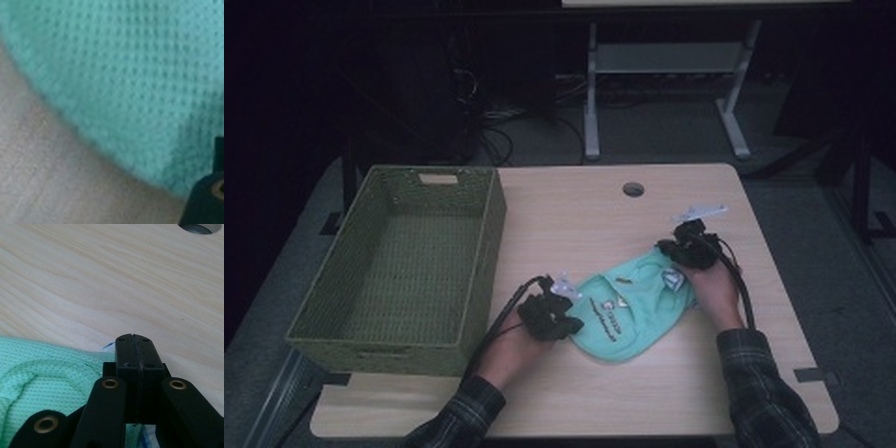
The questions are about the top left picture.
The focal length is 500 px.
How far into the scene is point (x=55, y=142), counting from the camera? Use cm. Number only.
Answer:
11.5
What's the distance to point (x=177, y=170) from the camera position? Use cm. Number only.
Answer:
9.1
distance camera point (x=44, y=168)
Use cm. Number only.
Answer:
11.6
